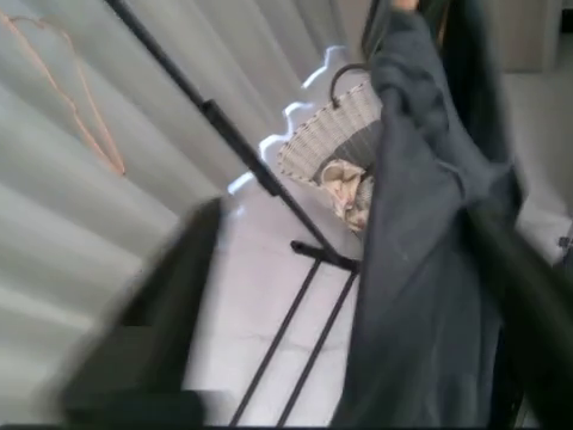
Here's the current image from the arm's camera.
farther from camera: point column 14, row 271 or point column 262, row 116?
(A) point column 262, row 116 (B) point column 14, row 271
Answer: (A)
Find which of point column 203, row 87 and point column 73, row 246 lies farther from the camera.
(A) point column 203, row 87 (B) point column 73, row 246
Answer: (A)
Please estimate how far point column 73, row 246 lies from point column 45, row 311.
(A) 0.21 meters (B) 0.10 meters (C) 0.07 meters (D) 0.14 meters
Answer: (A)
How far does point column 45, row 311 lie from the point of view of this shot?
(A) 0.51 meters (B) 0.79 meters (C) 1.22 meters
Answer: (C)
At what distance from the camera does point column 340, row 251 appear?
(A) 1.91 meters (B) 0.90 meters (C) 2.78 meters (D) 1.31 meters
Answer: (D)
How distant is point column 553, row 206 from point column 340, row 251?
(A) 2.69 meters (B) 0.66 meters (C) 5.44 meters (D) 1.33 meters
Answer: (B)
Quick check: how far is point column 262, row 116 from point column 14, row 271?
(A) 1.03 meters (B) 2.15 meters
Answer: (A)
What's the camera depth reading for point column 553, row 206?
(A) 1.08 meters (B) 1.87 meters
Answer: (A)
